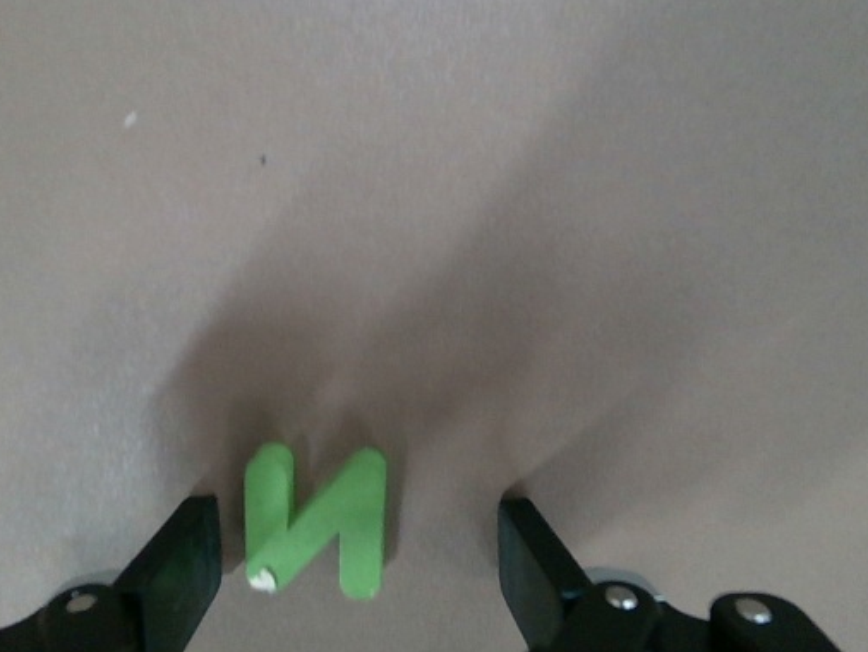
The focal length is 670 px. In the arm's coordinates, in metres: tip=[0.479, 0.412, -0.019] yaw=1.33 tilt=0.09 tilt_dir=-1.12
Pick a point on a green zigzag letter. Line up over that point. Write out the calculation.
Green zigzag letter: pixel (349, 510)
Where the gripper would land: (359, 515)
Offset right in the image ≈ 0.001 m
Offset up in the image ≈ 0.014 m
Image right, in the arm's axes = (cos(yaw), sin(yaw)) = (cos(1.33), sin(1.33)) = (0.238, 0.971)
Image up, in the arm's axes = (-sin(yaw), cos(yaw)) = (-0.971, 0.238)
Move = offset right × image right + offset up × image up = 0.001 × (0.238, 0.971) + 0.014 × (-0.971, 0.238) = (-0.013, 0.004) m
Target = tip + move = (0.479, 0.412) + (-0.013, 0.004) = (0.466, 0.416) m
Length of the move = √((-0.013)² + 0.004²) = 0.014 m
Lined up already (within 0.02 m)? 0.014 < 0.02, so yes
